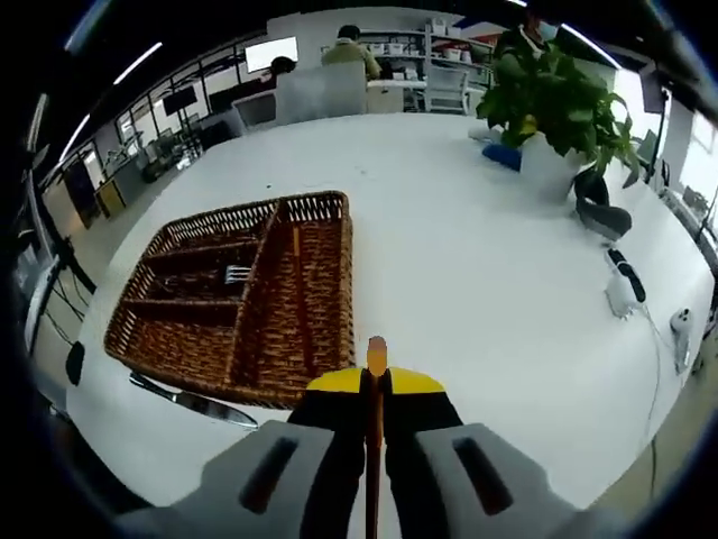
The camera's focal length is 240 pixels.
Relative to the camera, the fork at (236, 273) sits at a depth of 25.9 cm.
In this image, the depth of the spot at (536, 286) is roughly 24.4 cm.
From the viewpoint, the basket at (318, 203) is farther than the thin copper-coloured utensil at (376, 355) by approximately 20.0 cm.
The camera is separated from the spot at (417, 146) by 54.7 cm.
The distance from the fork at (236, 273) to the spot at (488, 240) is 33.6 cm.
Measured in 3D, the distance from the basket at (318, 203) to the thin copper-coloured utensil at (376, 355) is 24.9 cm.
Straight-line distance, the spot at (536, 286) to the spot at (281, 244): 33.1 cm.
